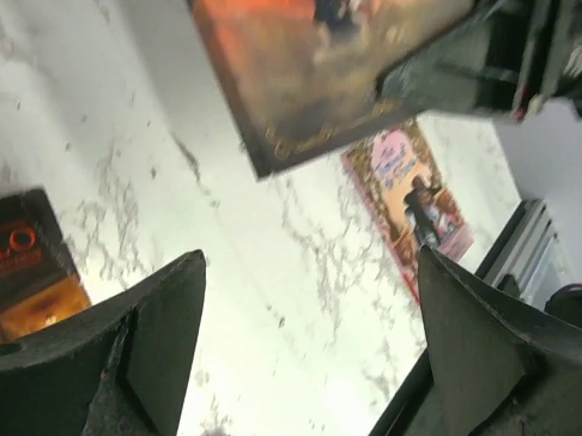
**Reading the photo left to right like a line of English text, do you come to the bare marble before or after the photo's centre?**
Before

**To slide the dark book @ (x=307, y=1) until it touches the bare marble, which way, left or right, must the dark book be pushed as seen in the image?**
Left

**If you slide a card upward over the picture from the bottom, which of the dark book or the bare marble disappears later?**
The dark book

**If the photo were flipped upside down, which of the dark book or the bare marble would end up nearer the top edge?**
The bare marble

